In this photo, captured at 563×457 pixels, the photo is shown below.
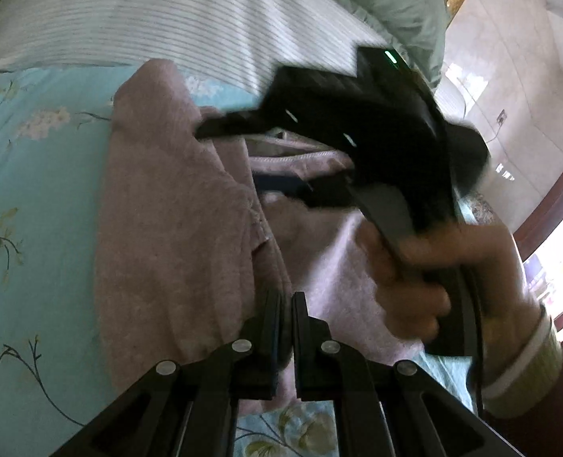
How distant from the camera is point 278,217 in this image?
20.6 cm

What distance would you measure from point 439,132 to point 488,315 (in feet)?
0.314

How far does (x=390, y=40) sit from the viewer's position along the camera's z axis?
414mm

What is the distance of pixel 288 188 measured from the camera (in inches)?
7.51

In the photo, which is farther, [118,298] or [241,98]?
[241,98]

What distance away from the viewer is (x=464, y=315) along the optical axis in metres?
0.093

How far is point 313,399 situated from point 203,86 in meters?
0.417

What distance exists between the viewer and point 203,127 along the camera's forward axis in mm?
122

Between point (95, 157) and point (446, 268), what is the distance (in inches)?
11.65

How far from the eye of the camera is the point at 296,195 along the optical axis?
0.620 ft

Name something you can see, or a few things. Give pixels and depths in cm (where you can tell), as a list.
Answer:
- floral bed sheet (30, 190)
- pink garment (178, 214): 13.7 cm

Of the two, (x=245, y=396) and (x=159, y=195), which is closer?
(x=245, y=396)

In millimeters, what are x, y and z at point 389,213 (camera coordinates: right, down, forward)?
(54, -8, 117)

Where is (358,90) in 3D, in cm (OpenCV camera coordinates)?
(3.0, -5.3, 8.2)

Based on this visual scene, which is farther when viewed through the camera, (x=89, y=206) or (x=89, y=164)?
(x=89, y=164)

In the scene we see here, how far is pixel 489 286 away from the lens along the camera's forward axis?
93 millimetres

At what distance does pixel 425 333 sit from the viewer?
0.108 metres

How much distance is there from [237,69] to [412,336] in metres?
0.444
